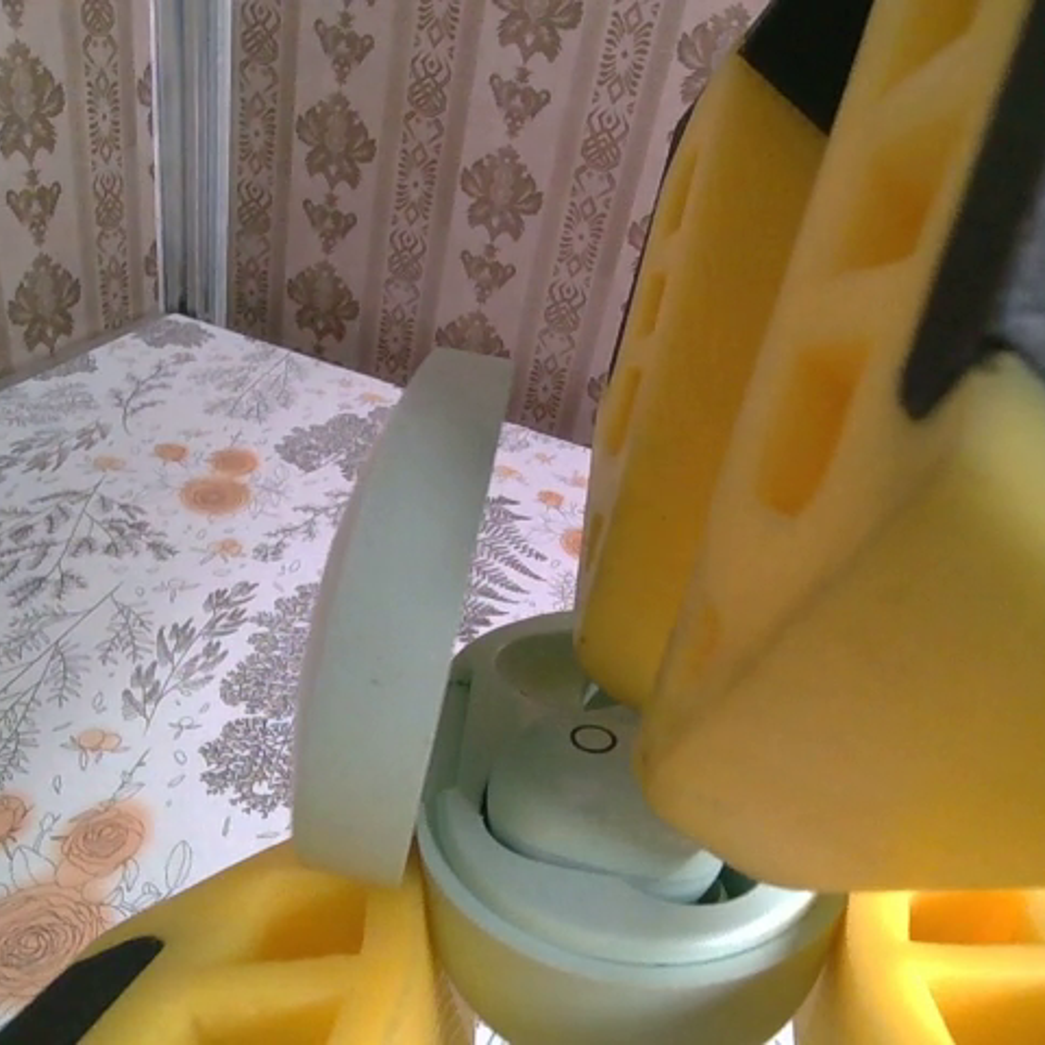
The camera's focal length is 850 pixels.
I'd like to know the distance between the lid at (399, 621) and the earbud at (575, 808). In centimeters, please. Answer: approx. 2.4 centimeters
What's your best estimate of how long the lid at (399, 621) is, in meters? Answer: approx. 0.044 meters
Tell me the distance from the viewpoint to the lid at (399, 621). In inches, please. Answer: approx. 2.2 inches
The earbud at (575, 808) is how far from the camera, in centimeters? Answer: approx. 6.9 centimeters
